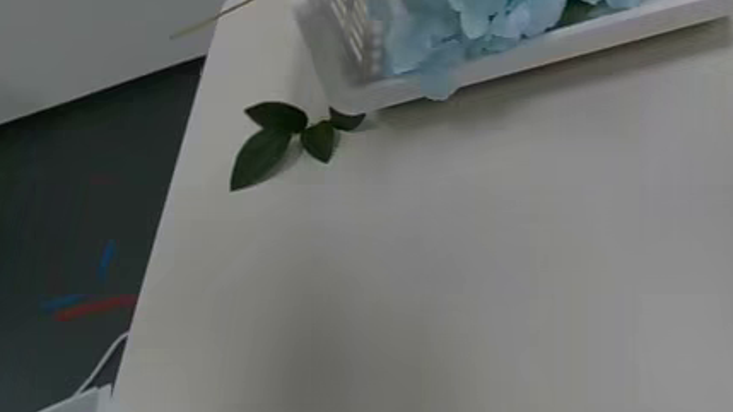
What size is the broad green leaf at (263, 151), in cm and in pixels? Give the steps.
Actual size ~ 7.2 cm
Endpoints: (230, 185), (285, 130)
Size in the image = sqrt((285 - 230)**2 + (185 - 130)**2) = 78 px
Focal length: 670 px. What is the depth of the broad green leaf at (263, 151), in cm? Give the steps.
Depth = focal length * actual size / size in the image = 670 * 7.2 / 78 = 61.8 cm
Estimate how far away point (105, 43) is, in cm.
250.7
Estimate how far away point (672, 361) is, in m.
0.366
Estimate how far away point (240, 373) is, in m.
0.467
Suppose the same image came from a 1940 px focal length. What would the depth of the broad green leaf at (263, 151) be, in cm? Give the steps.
Depth = focal length * actual size / size in the image = 1940 * 7.2 / 78 = 179.1 cm
